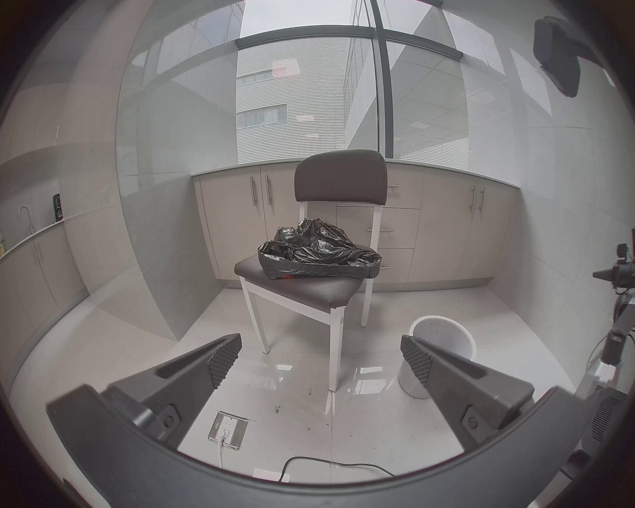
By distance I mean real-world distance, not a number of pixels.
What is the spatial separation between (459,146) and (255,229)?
5.796 ft

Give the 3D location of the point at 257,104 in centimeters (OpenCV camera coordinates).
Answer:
(-47.8, -120.6, 105.2)

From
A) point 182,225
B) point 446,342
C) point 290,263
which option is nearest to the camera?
point 290,263

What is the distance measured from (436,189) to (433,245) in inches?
12.54

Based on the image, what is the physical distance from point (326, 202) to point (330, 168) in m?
0.22

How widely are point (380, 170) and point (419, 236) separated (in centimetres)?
50.7

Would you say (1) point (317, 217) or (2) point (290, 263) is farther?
(1) point (317, 217)

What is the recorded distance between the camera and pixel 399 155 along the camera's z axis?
111.8 centimetres

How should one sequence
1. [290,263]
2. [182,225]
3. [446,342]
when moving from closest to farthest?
1. [290,263]
2. [446,342]
3. [182,225]

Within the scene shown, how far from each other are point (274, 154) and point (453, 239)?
139.5 cm

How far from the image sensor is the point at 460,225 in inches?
31.77

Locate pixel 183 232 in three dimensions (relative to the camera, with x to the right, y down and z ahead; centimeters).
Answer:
(-70.6, -11.9, 75.5)

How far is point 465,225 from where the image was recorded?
31.60 inches

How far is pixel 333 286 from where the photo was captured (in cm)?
38.4

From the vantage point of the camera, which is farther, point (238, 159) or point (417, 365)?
point (238, 159)

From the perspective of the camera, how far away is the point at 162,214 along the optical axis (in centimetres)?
60.9

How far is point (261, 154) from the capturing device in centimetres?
121.4

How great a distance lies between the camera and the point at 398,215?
82.1 centimetres

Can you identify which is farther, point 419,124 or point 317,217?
point 419,124

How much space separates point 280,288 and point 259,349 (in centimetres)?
49.4

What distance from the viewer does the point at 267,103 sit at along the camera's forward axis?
1050 mm

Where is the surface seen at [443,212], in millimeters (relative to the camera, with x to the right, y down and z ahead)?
(686, -228, 791)

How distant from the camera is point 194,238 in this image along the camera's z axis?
33.22 inches
